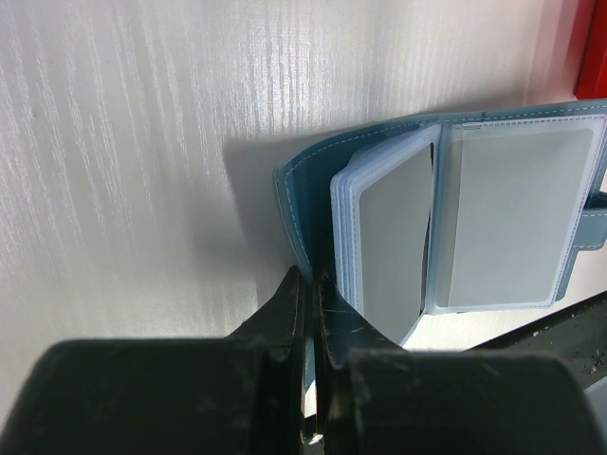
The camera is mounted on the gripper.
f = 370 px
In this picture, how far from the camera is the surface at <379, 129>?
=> 0.14 metres
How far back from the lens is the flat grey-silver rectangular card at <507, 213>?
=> 0.15 metres
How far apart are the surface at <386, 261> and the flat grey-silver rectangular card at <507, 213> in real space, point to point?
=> 0.06 metres
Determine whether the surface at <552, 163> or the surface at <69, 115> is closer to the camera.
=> the surface at <69, 115>
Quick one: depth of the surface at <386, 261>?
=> 0.13 metres
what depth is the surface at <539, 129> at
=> 0.14 metres
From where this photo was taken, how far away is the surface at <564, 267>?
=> 0.16 metres
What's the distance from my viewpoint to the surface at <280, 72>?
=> 0.12 metres
